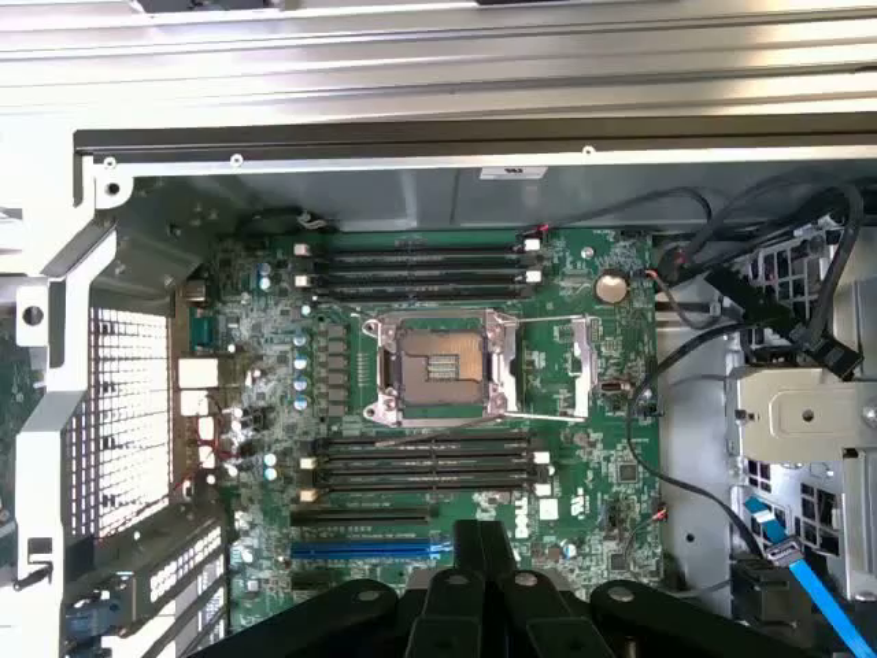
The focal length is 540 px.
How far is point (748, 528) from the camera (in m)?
0.354
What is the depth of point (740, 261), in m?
0.361
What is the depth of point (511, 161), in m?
0.212
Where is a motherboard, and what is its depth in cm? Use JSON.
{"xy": [418, 383], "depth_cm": 35.7}
